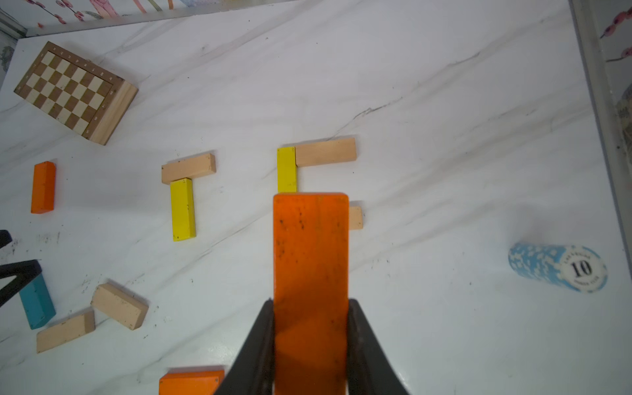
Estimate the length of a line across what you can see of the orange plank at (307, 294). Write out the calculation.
Actual size ≈ 2.7 cm
Opposite edges: (274, 294), (347, 294)
Apparent size = 347 − 274 = 73 px
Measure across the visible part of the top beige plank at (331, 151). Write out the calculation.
Actual size ≈ 8.8 cm
Opposite edges: (295, 156), (355, 149)
Apparent size = √((355 − 295)² + (156 − 149)²) = 60 px
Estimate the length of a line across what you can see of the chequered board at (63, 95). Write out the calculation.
Actual size ≈ 11.6 cm
Opposite edges: (51, 116), (85, 60)
Apparent size = √((85 − 51)² + (116 − 60)²) = 66 px
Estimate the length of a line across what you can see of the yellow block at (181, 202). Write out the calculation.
Actual size ≈ 8.9 cm
Opposite edges: (180, 179), (184, 239)
Apparent size = √((184 − 180)² + (239 − 179)²) = 60 px
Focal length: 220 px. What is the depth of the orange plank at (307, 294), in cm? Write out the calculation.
Distance from the camera = focal length × actual size / apparent size = 220 × 2.7 / 73 = 8.1 cm
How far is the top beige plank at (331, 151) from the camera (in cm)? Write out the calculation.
Distance from the camera = focal length × actual size / apparent size = 220 × 8.8 / 60 = 32.3 cm
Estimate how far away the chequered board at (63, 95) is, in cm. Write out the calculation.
Distance from the camera = focal length × actual size / apparent size = 220 × 11.6 / 66 = 38.7 cm
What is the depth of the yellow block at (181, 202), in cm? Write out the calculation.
Distance from the camera = focal length × actual size / apparent size = 220 × 8.9 / 60 = 32.6 cm
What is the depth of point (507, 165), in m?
0.297
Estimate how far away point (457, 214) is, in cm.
29.4
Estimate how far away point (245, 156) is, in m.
0.361
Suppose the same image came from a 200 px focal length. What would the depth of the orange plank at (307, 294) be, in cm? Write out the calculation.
Distance from the camera = focal length × actual size / apparent size = 200 × 2.7 / 73 = 7.4 cm
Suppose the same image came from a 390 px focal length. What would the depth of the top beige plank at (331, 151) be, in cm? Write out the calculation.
Distance from the camera = focal length × actual size / apparent size = 390 × 8.8 / 60 = 57.2 cm
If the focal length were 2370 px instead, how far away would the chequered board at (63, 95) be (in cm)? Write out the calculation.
Distance from the camera = focal length × actual size / apparent size = 2370 × 11.6 / 66 = 416.5 cm
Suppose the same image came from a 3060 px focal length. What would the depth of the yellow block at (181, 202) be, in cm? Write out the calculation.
Distance from the camera = focal length × actual size / apparent size = 3060 × 8.9 / 60 = 453.9 cm
